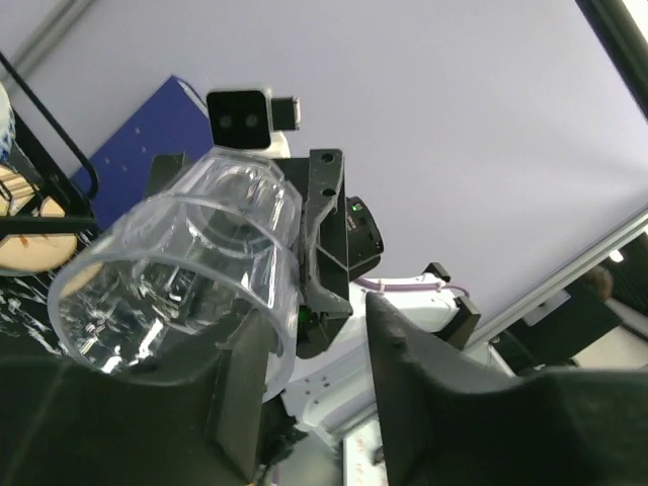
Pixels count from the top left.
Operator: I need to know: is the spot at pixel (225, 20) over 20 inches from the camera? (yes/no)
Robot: yes
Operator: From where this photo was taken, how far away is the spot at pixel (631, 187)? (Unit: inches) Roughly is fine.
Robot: 31 inches
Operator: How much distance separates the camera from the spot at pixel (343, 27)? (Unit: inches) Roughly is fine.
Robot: 29 inches
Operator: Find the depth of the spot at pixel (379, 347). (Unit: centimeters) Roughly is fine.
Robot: 9 centimeters
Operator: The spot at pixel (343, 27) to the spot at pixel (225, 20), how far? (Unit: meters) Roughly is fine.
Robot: 0.23 meters
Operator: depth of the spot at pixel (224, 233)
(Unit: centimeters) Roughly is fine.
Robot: 15 centimeters
